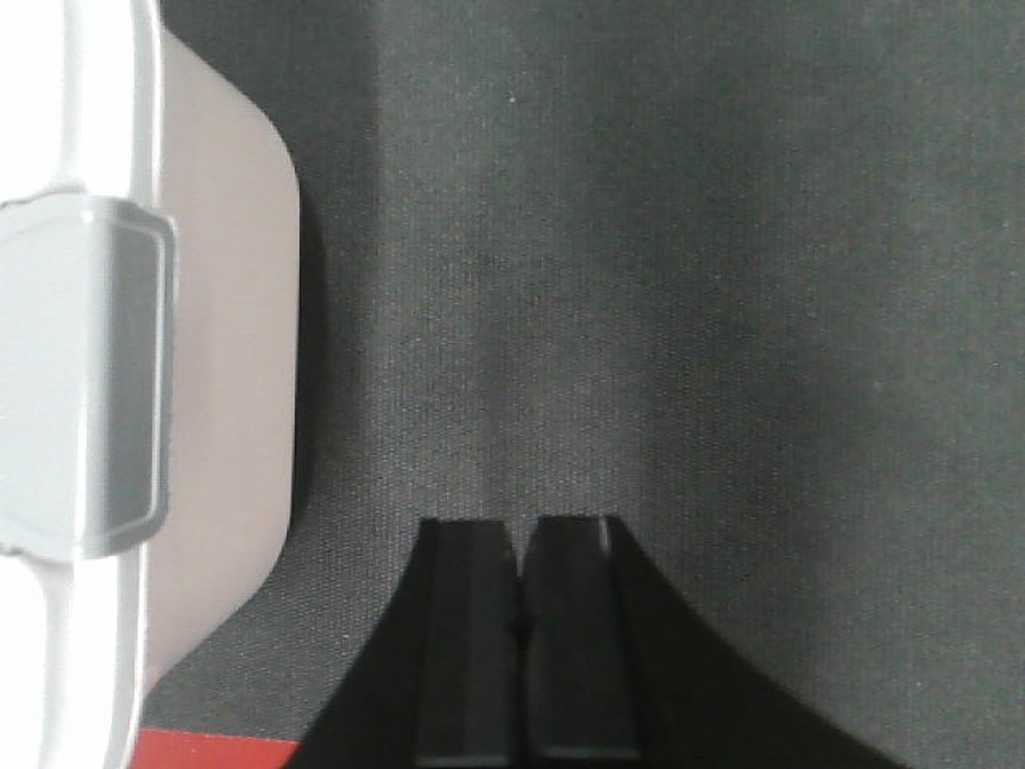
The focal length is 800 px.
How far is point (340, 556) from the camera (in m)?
0.293
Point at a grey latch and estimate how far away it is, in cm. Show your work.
Position in the image: (87, 263)
Edges: (88, 196), (88, 558)
Size in pixels = 558 - 196 = 362 px
Physical size ≈ 6.5 cm
Distance = focal length × physical size / size in pixels = 800 × 6.5 / 362 = 14.4 cm
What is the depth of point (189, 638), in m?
0.211
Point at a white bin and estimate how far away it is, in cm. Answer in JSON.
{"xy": [151, 196], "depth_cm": 15.6}
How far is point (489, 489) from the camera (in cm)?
28.5
